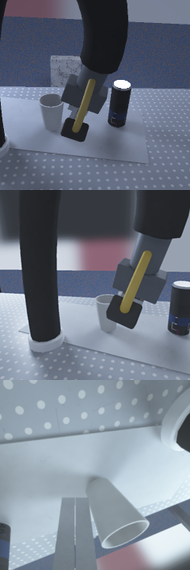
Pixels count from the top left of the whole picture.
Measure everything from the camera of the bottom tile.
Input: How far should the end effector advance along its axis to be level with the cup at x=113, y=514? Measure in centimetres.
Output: 2.6
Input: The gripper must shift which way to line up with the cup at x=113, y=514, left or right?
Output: right
